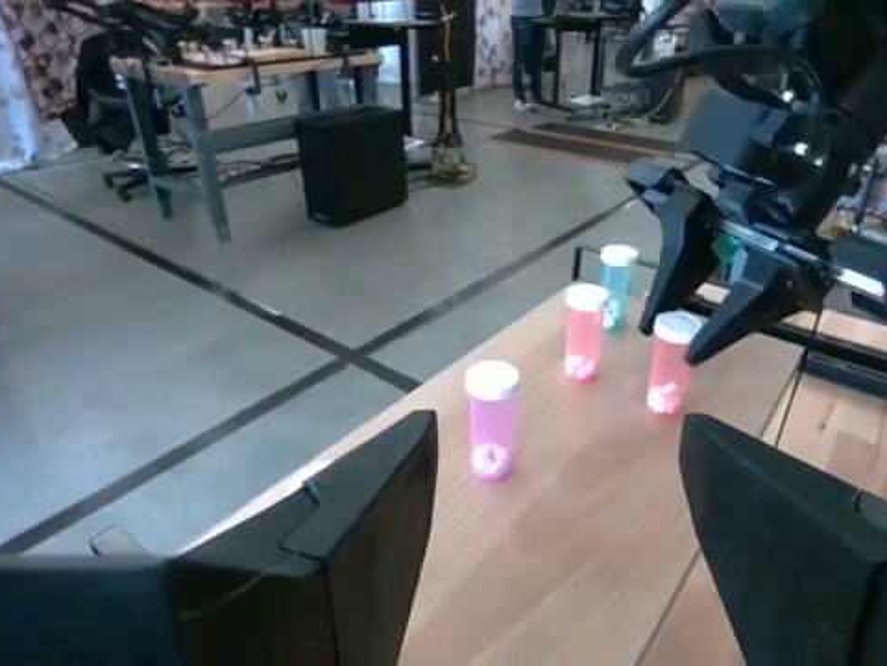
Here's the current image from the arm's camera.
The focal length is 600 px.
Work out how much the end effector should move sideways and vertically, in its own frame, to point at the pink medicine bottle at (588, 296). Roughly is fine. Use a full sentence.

In the tool frame, pointing the fingers straight at the pink medicine bottle at (588, 296) calls for a shift of 3 centimetres to the right and 5 centimetres down.

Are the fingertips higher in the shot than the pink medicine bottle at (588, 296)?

Nope.

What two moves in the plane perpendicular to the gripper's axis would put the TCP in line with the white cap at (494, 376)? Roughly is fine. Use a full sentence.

To line the gripper up with the white cap at (494, 376) in its own frame, it should move 2 centimetres to the left and 6 centimetres down.

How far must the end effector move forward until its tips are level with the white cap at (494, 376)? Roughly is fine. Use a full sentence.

Ignoring sideways offset, the white cap at (494, 376) is ahead of the fingertips along the gripper's pointing direction by 18 centimetres.

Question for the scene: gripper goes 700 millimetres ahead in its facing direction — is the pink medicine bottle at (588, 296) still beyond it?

nope

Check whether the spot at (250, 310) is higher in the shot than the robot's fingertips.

Yep.

